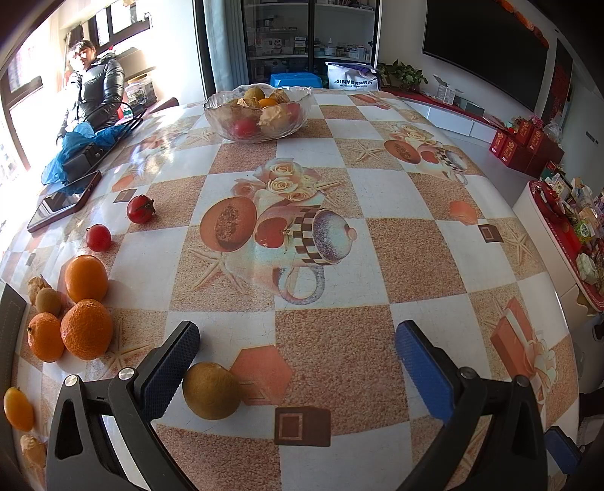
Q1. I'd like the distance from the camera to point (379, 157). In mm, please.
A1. It's roughly 209mm from the lens.

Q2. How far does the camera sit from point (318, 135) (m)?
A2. Around 0.237m.

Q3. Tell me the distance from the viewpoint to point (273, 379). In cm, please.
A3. Depth: 9.8cm.

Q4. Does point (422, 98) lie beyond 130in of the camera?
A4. no

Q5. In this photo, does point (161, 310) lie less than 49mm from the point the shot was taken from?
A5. no

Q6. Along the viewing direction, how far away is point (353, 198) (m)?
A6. 0.170m or so.

